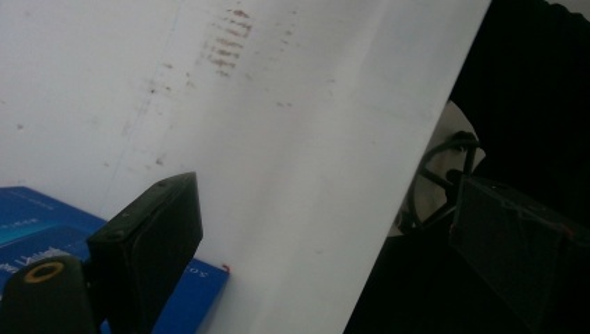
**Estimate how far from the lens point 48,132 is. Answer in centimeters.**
32.5 centimeters

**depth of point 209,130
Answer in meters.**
0.325 meters

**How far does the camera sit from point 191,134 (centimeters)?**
32.5 centimeters

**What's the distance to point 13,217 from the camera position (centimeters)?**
25.9 centimeters

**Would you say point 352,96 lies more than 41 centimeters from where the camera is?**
no

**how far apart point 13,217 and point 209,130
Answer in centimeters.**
18.5 centimeters

